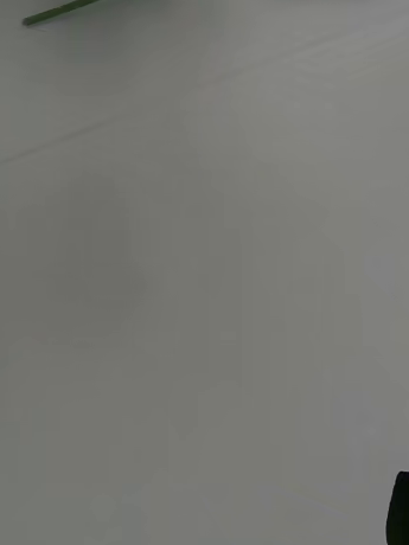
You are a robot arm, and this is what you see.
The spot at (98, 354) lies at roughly 293 mm from the camera.
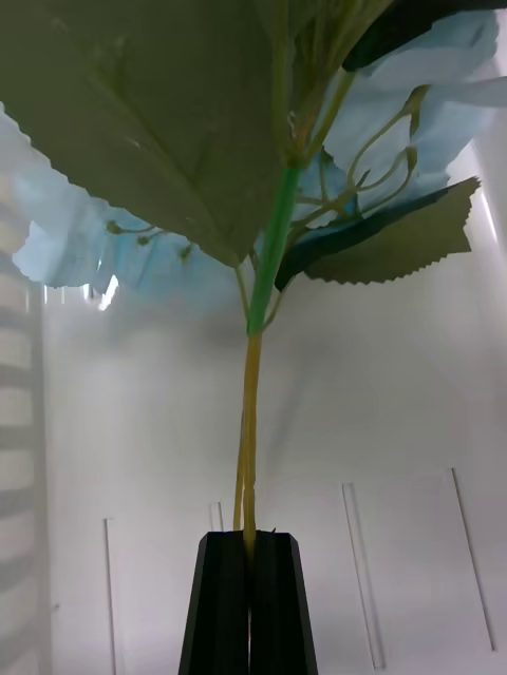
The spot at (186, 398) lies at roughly 196 mm from the camera.
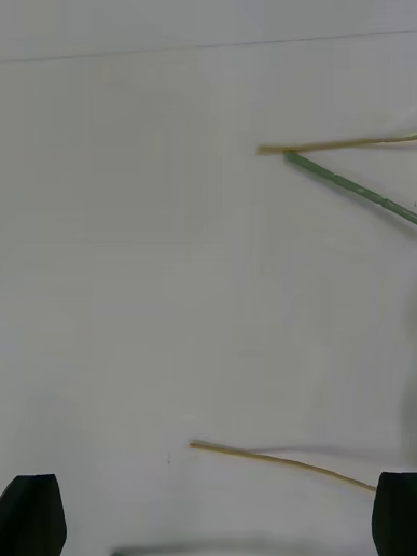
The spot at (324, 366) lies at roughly 257 mm from the camera.
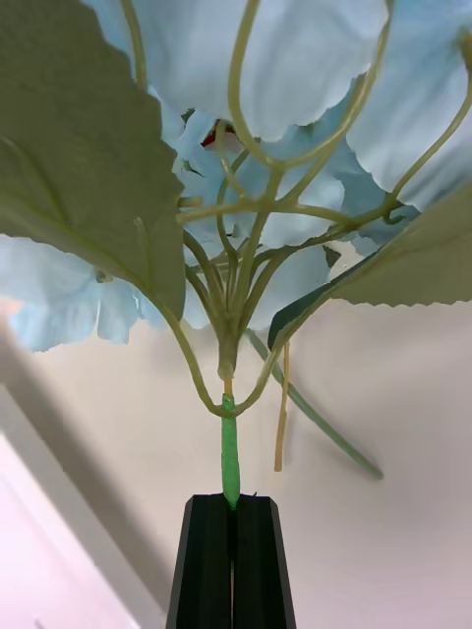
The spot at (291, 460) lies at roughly 247 mm from the camera.
